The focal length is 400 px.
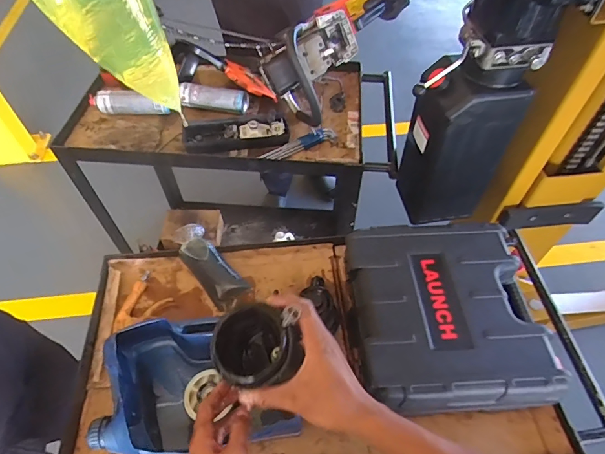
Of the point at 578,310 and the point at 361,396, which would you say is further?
the point at 578,310

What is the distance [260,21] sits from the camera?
3.946 ft

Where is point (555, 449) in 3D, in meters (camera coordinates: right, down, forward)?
(0.414, 0.364, 0.655)

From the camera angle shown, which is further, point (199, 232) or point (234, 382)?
point (199, 232)

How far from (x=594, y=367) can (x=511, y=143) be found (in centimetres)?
134.7

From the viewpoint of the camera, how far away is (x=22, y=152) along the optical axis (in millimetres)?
2151

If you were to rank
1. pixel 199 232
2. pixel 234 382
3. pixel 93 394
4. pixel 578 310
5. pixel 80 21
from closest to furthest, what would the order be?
pixel 80 21 → pixel 234 382 → pixel 93 394 → pixel 199 232 → pixel 578 310

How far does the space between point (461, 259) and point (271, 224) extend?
1.22 meters

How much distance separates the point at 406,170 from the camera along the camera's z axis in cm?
108.0

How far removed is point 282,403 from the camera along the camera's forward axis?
17.45 inches

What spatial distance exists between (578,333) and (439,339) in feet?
4.93

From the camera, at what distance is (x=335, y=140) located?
1.10m

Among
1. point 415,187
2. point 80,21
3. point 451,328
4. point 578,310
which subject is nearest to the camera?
point 80,21

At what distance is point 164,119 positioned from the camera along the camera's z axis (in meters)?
1.17

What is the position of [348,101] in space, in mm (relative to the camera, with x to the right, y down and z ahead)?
(142, -392, 1249)

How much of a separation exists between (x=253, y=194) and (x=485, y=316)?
1.41m

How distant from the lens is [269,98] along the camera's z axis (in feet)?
3.92

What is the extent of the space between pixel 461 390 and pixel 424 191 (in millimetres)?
589

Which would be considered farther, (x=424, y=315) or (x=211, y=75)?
(x=211, y=75)

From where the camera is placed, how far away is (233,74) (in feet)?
3.87

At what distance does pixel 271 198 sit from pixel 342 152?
920 mm

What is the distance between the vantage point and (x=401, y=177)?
111.5cm

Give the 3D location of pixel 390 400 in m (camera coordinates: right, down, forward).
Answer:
(0.130, 0.255, 0.590)
